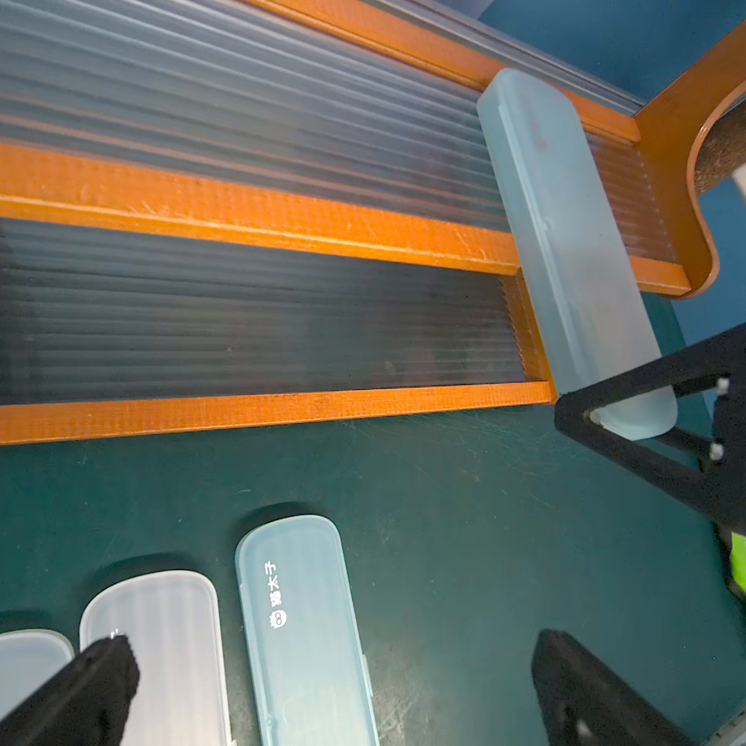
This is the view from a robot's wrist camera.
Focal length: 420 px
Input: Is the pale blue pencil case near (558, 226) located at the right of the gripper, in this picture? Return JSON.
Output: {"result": true}
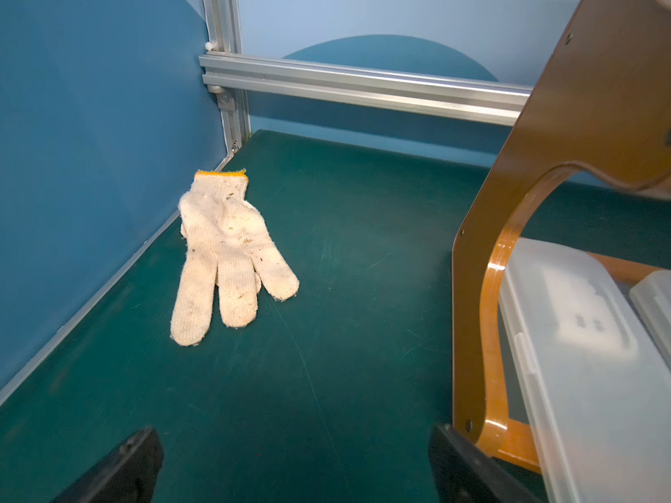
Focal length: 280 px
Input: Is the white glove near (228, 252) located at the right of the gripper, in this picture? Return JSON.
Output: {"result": false}
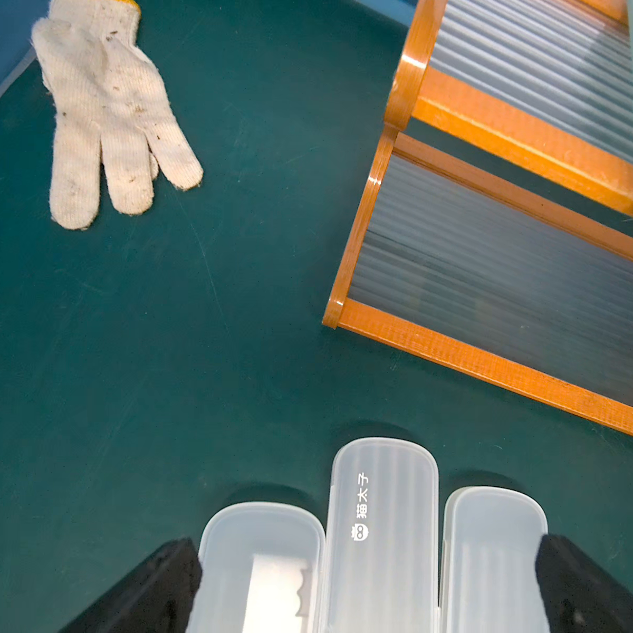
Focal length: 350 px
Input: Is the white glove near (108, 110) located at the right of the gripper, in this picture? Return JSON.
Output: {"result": false}
